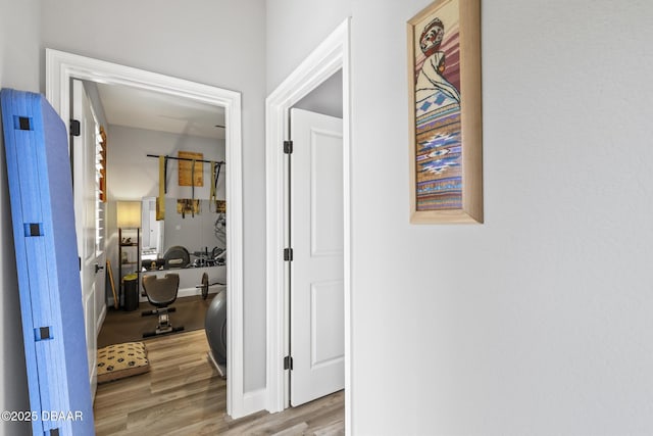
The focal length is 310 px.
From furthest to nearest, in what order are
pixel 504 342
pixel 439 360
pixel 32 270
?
1. pixel 32 270
2. pixel 439 360
3. pixel 504 342

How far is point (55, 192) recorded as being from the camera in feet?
4.23

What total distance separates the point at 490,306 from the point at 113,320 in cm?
497

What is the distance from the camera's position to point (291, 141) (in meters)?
2.27

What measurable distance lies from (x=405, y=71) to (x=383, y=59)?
0.15 m

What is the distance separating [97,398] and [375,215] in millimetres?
2633

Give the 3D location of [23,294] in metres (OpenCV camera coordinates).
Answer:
(-1.10, 0.28, 1.13)

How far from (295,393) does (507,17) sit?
240 cm

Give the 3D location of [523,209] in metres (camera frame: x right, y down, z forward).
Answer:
(0.46, -0.02, 0.73)

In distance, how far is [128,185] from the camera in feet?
17.0

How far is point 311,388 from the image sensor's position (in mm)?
2336

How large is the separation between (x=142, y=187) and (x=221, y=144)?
5.04 ft

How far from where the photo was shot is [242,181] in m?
2.18

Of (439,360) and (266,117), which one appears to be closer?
(439,360)

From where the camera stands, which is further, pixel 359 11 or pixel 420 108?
pixel 359 11

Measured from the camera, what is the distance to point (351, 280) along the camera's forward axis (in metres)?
1.38

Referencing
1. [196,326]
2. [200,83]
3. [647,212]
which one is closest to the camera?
[647,212]

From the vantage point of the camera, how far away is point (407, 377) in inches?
42.0

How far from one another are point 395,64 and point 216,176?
17.2 ft

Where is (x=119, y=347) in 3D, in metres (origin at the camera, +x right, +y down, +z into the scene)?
(-2.15, 1.35, 3.25)

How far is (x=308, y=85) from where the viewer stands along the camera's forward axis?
1872 mm

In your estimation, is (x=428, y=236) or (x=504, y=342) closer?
(x=504, y=342)

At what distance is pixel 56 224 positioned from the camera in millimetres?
1256
